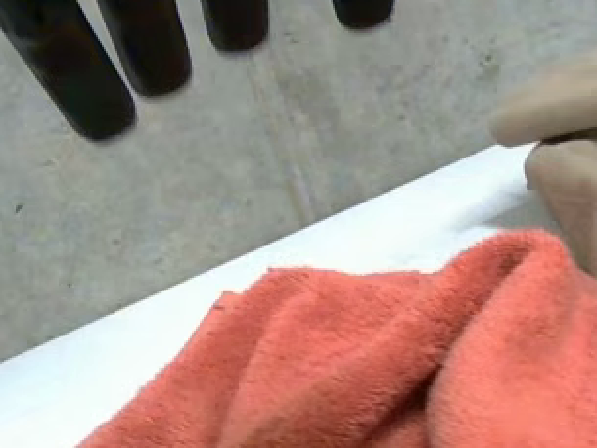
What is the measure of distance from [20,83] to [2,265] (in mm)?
131

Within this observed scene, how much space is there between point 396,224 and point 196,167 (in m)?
0.164

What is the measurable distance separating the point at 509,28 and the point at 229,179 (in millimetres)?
301

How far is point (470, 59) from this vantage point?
70.3 centimetres

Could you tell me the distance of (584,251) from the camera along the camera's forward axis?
371 mm

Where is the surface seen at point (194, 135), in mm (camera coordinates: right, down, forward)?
(-80, -68, 620)

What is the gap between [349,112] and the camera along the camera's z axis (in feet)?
2.187

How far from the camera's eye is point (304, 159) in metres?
0.658

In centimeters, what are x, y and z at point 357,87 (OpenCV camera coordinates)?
(5.1, -11.6, 66.6)

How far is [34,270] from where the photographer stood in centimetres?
59.2

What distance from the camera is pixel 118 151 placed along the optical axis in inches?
23.63

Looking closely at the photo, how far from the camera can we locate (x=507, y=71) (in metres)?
0.720

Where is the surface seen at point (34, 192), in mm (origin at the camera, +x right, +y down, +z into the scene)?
(-191, -21, 583)

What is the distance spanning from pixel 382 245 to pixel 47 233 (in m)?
0.248

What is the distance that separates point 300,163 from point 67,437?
0.303m

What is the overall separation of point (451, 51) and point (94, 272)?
1.186ft

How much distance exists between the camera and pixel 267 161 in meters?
0.645

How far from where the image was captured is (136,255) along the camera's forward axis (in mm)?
618
